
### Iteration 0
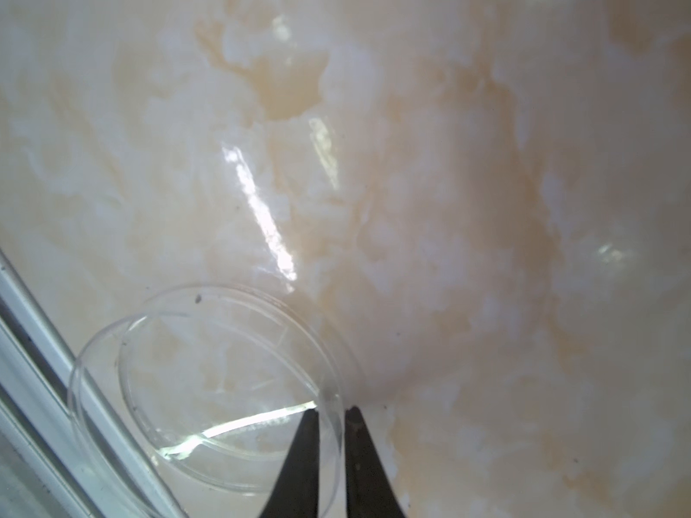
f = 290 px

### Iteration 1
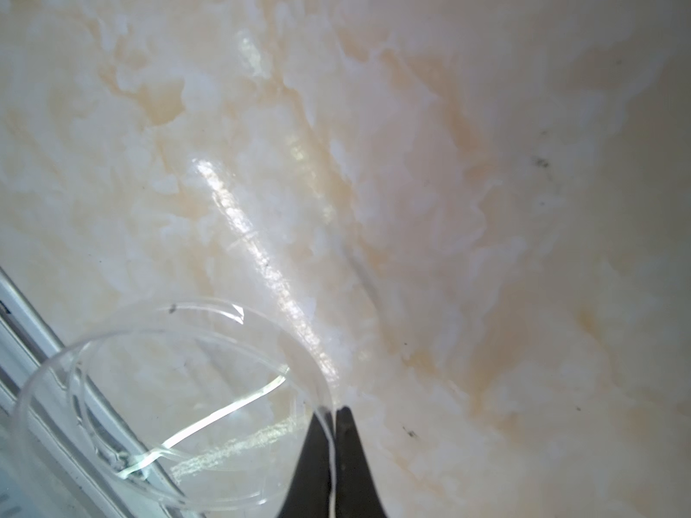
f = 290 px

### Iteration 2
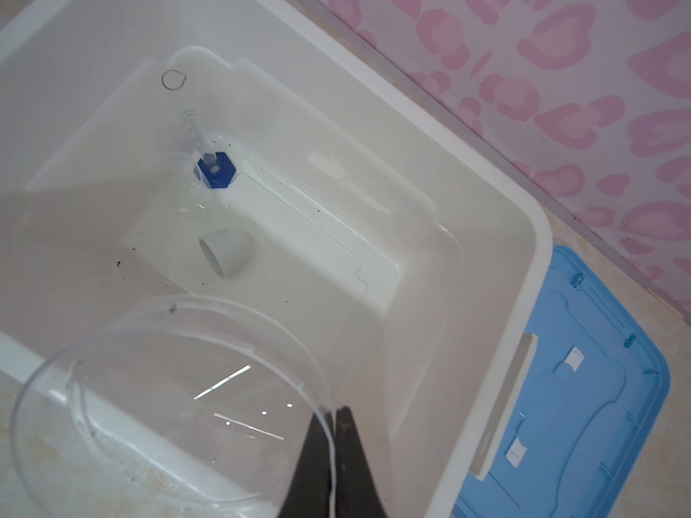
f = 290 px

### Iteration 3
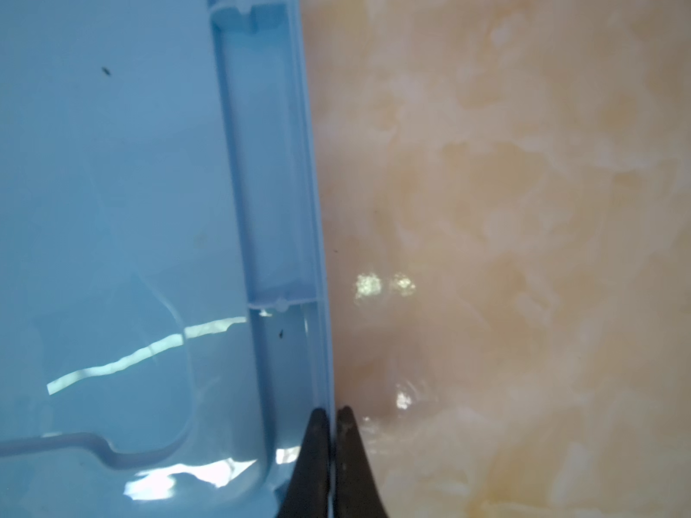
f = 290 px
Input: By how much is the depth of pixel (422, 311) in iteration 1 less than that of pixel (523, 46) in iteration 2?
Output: 19.9 centimeters.
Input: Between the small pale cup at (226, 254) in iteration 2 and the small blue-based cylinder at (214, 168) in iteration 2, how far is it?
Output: 9.2 centimeters.
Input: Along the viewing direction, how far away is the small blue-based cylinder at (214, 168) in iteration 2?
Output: 31.6 centimeters.
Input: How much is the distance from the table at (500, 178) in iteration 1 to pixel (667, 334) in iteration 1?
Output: 9.9 centimeters.
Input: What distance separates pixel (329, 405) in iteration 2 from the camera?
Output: 30.6 centimeters.
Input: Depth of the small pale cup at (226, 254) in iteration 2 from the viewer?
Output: 30.4 centimeters.
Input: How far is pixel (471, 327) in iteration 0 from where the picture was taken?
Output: 9.0 centimeters.
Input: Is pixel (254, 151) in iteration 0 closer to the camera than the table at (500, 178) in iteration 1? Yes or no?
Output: Yes.
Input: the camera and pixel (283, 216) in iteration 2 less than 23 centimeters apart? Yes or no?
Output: No.
